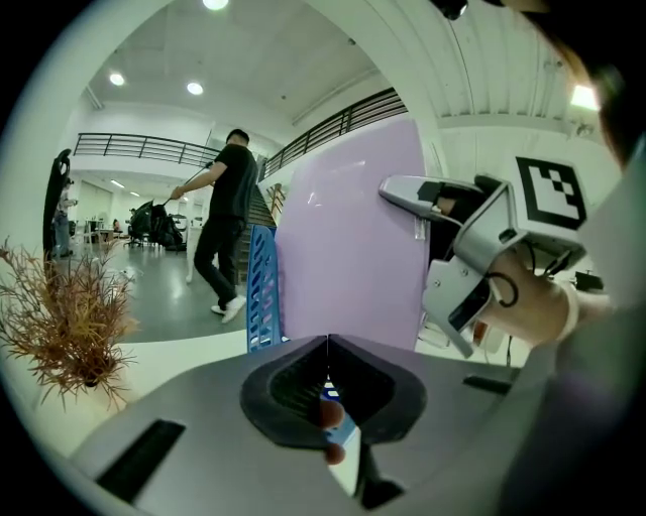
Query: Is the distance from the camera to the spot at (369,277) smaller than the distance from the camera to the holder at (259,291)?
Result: Yep.
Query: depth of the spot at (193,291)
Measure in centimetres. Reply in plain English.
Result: Seen from the camera, the spot at (193,291) lies at a depth of 151.0 cm.
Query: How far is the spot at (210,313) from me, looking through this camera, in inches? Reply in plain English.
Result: The camera sees the spot at (210,313) at a depth of 47.8 in.
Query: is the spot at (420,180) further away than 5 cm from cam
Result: Yep.
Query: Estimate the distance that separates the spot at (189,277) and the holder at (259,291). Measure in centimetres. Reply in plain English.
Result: In the real scene, the spot at (189,277) and the holder at (259,291) are separated by 225.3 cm, point to point.
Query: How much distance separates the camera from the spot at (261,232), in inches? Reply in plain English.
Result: The z-distance from the camera to the spot at (261,232) is 9.5 in.
